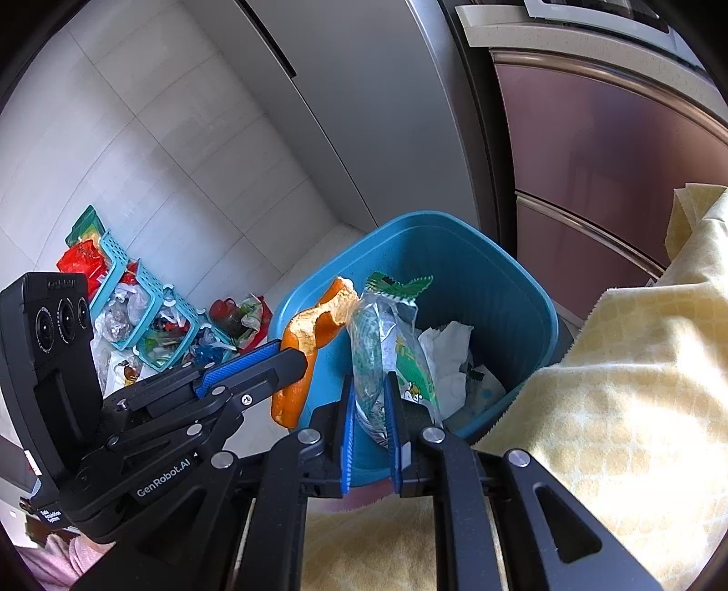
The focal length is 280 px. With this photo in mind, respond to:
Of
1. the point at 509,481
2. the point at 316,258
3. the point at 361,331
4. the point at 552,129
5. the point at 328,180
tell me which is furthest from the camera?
the point at 316,258

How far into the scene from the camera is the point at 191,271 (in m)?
1.102

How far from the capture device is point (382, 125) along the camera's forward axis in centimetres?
53.4

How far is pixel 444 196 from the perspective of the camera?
1.971ft

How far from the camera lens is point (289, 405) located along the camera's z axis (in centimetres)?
16.4

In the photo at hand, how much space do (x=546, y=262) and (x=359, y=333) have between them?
2.197 feet

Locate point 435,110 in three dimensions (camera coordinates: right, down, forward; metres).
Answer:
(0.125, -0.367, 0.393)

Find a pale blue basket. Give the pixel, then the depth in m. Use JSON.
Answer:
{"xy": [155, 299], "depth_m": 0.846}

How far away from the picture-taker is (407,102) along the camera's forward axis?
417mm

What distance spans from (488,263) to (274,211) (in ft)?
3.957

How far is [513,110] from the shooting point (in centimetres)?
34.8

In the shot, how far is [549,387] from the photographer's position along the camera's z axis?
0.339 feet

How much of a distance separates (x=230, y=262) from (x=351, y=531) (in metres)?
1.325

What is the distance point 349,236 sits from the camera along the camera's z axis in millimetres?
1335

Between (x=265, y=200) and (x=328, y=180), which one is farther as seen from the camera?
(x=265, y=200)

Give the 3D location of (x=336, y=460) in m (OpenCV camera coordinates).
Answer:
(-0.008, 0.040, 0.070)

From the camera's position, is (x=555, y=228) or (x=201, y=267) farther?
(x=201, y=267)

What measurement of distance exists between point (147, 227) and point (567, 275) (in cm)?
147.3
